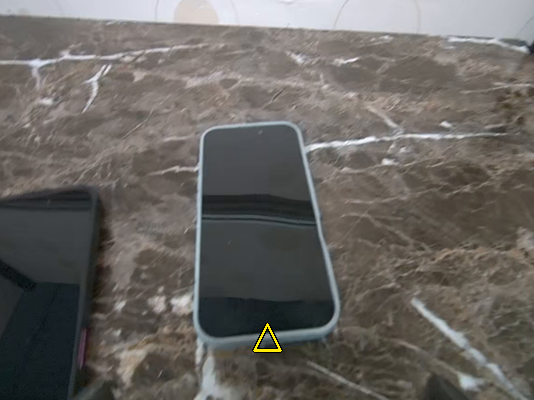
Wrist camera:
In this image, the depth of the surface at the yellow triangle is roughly 15 centimetres.
